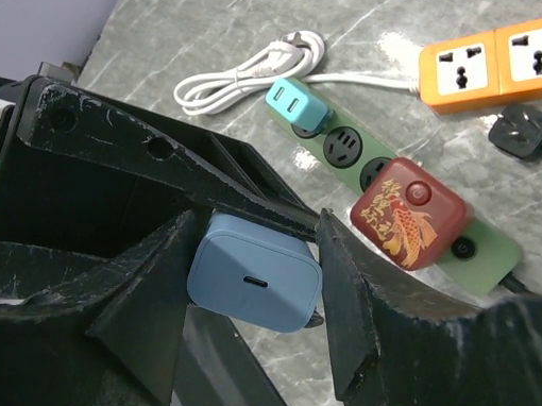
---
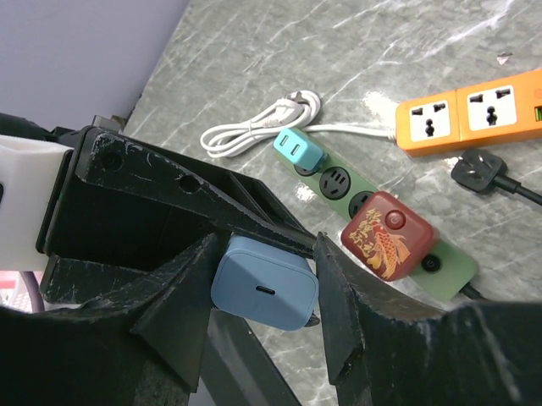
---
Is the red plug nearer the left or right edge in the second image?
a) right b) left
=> a
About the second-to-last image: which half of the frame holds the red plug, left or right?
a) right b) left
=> a
